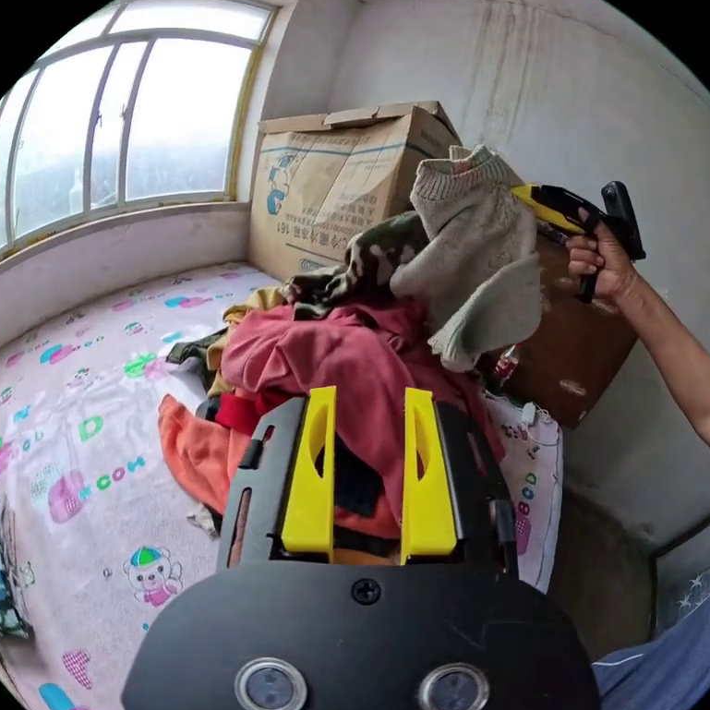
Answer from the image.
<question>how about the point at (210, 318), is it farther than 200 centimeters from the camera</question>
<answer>no</answer>
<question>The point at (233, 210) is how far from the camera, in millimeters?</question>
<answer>1798 millimeters</answer>
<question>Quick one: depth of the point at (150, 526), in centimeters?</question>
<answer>37.8 centimeters</answer>
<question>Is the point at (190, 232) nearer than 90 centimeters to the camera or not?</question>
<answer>no</answer>
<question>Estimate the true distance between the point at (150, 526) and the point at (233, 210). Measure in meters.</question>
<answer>2.140 meters</answer>
